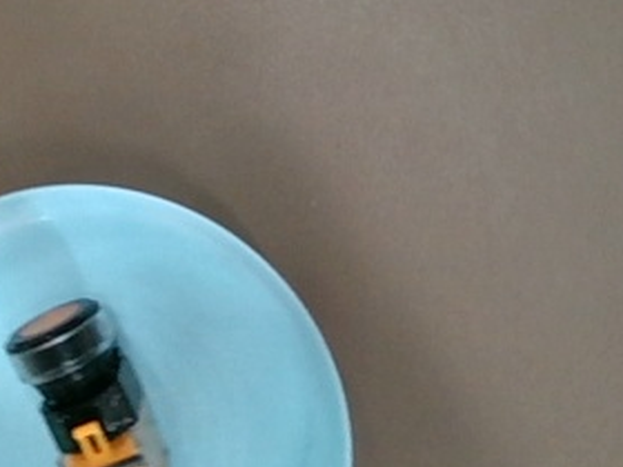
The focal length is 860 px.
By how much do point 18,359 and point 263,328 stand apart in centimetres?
8.6

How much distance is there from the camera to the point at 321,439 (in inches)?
12.20

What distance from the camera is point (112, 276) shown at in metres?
0.30

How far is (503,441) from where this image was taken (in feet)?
1.06

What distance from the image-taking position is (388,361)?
12.56 inches

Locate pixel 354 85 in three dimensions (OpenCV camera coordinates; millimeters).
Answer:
(15, -52, 307)

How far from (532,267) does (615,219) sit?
0.03 m

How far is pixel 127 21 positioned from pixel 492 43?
0.13 meters

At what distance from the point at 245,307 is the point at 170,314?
1.07 inches

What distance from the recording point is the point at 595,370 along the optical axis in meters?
0.32

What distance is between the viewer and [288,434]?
1.022 feet

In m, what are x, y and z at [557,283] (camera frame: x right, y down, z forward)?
(0.085, 0.017, 0.317)

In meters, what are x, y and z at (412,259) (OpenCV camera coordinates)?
(0.035, 0.009, 0.315)

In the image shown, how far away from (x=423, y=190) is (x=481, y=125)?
0.03 meters

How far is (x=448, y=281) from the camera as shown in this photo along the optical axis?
31.6cm

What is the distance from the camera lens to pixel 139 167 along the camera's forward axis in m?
0.31

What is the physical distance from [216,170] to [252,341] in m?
0.06

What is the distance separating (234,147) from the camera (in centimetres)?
30.9
